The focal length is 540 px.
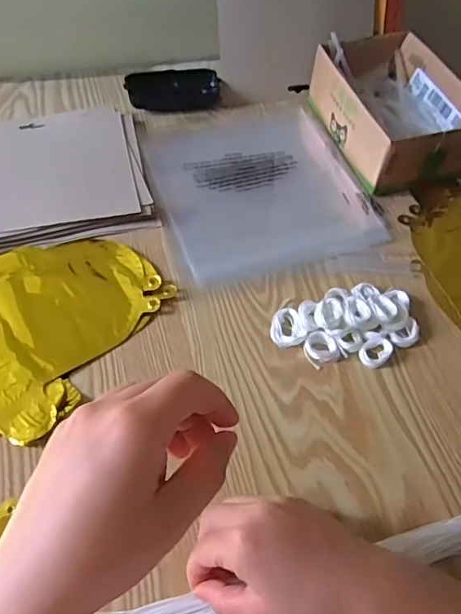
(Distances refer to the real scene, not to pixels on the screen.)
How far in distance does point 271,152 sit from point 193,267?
0.19 meters

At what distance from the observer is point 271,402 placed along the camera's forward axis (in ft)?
1.41

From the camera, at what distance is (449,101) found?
1.987ft

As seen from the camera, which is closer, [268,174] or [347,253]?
[347,253]

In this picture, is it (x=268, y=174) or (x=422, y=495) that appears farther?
(x=268, y=174)

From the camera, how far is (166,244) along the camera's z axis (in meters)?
0.53

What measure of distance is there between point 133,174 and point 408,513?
415mm

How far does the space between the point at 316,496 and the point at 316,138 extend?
16.51 inches

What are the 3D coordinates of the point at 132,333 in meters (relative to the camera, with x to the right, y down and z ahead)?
(-0.084, 0.023, 0.463)

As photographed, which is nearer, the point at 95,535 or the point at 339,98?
the point at 95,535

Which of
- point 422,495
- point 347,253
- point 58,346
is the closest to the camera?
point 422,495

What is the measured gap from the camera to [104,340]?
45.5 cm

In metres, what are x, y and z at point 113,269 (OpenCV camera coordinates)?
(-0.108, -0.035, 0.498)

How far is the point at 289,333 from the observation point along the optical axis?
1.533 feet

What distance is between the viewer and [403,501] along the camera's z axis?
1.273 ft

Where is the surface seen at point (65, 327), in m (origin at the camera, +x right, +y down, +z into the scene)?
(-0.141, 0.017, 0.460)

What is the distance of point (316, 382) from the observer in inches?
17.41

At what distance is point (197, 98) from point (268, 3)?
13.4cm

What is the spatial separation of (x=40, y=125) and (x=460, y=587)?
58.6cm

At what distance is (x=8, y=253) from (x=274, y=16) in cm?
41.9

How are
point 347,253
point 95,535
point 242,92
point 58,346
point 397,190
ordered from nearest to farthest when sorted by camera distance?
1. point 95,535
2. point 58,346
3. point 347,253
4. point 397,190
5. point 242,92

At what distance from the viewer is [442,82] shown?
24.29 inches

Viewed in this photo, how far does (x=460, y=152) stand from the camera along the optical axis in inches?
22.72
